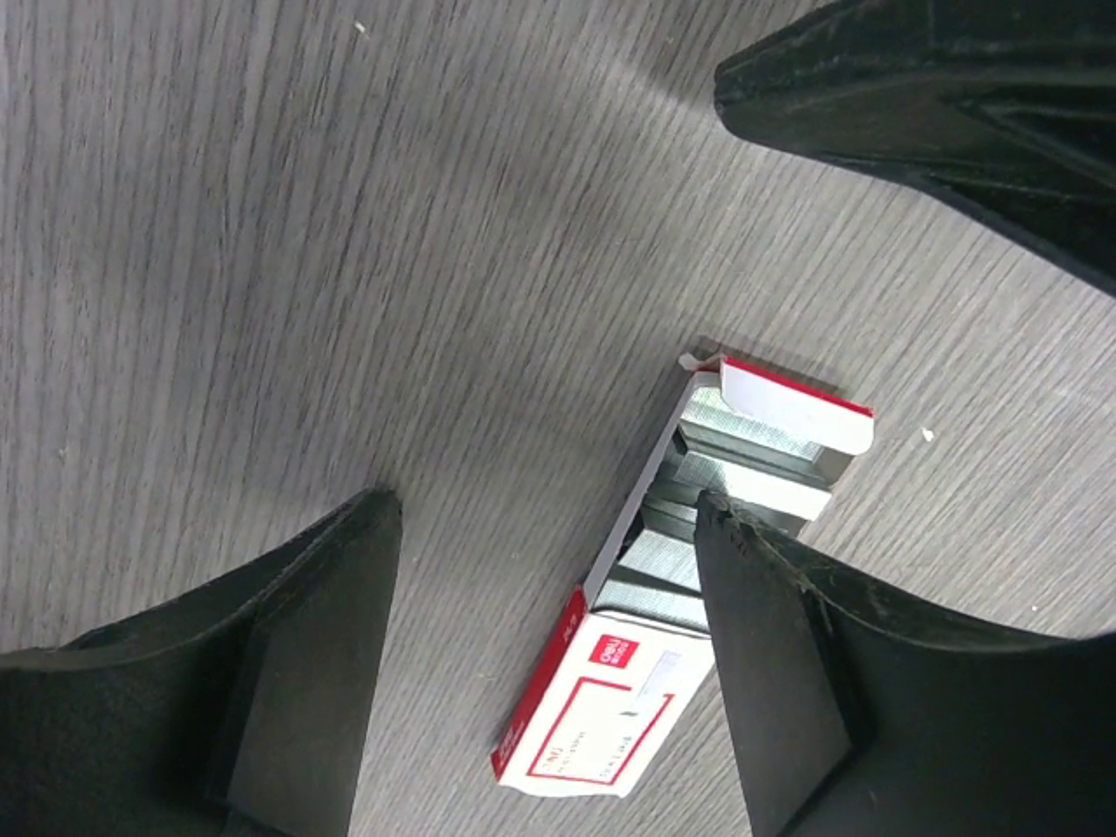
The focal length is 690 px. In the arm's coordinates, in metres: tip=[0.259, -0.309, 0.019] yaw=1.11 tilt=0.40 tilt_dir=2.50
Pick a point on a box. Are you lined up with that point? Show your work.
Box: pixel (750, 435)
Spot straight below the gripper: (542, 491)
Gap right in the picture ~ 0.046 m
Gap up in the picture ~ 0.014 m
Picture right, in the arm's axes = (cos(yaw), sin(yaw)) = (cos(1.11), sin(1.11)) = (0.445, 0.896)
Picture up, in the arm's axes = (-sin(yaw), cos(yaw)) = (-0.896, 0.445)
Move = gap right * picture right + gap up * picture up = 0.046 * (0.445, 0.896) + 0.014 * (-0.896, 0.445) = (0.008, 0.047) m
Goal = tip + move = (0.259, -0.309) + (0.008, 0.047) = (0.267, -0.262) m
Length of the move = sqrt(0.008**2 + 0.047**2) = 0.048 m
Lined up (within 0.02 m)? 0.048 >= 0.02, so no
